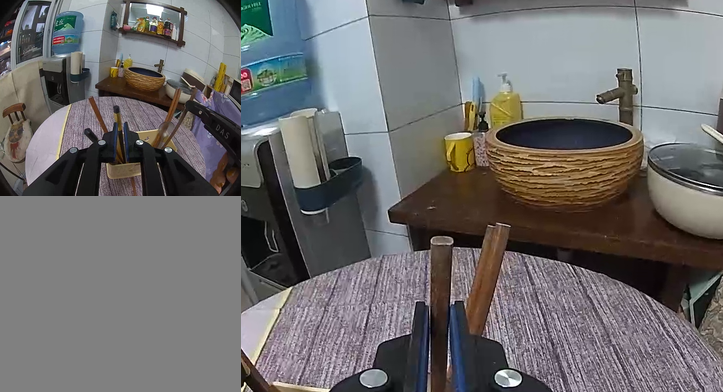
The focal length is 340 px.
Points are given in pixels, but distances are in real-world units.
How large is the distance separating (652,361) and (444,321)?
35.5 centimetres

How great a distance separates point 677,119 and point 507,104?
1.702 ft

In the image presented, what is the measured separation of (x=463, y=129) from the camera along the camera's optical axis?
3.764ft

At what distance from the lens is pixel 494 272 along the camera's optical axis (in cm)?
17.2

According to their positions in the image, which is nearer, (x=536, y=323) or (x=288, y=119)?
(x=536, y=323)

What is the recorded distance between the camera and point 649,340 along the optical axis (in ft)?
1.24

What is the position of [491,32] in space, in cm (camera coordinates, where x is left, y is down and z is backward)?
(-4.1, -51.8, -100.5)

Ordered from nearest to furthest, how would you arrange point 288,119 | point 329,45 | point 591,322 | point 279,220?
point 591,322
point 288,119
point 279,220
point 329,45

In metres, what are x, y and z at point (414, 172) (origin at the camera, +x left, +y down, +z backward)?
(0.183, -0.066, -0.932)

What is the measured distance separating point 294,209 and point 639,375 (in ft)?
2.55

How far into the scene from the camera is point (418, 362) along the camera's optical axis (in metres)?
0.08

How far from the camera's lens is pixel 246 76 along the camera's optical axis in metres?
0.63

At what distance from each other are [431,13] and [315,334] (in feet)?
2.99

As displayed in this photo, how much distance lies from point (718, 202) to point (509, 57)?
0.75 metres

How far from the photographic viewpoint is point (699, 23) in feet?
2.42

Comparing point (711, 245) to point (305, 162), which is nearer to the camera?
point (711, 245)

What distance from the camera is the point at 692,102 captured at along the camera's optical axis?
0.84 metres

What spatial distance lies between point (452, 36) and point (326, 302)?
91.0 centimetres

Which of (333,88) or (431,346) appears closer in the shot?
(431,346)

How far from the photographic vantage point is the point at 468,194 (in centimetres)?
86.9

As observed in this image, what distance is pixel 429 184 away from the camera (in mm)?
956

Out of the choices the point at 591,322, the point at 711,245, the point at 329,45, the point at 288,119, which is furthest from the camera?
the point at 329,45

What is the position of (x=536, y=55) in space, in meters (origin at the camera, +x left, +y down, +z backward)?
(-0.175, -0.430, -0.981)
